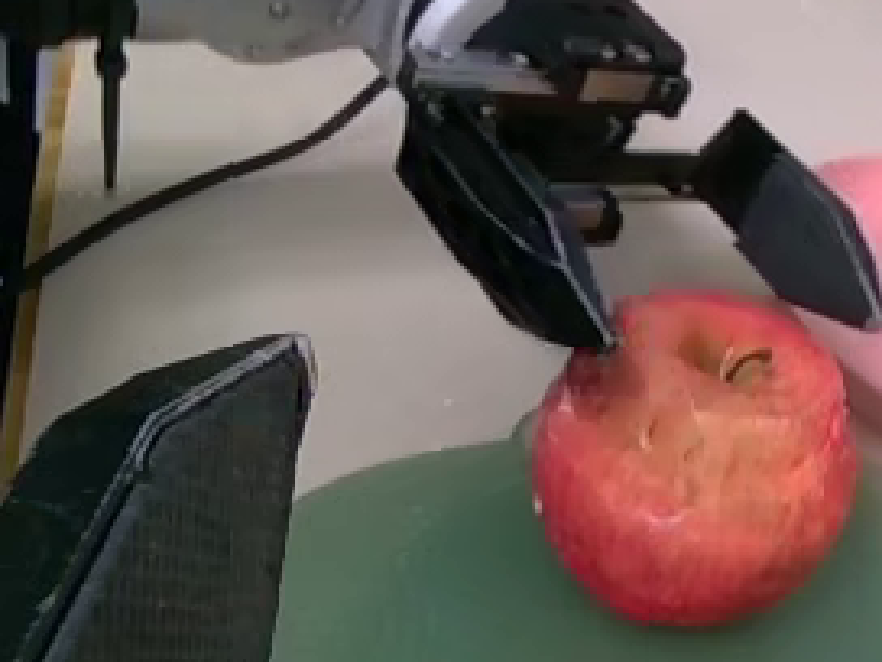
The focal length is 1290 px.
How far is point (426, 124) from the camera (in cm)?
30.3
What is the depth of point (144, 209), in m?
0.400
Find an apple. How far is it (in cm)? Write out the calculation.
Position in the image: (695, 455)
Edges: (695, 293), (695, 624)
Size in pixels = 624 - 293 = 331 px
Actual size ≈ 7.5 cm
Distance from the camera = focal length * actual size / size in pixels = 1290 * 7.5 / 331 = 29.2 cm
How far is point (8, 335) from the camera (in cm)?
36.9
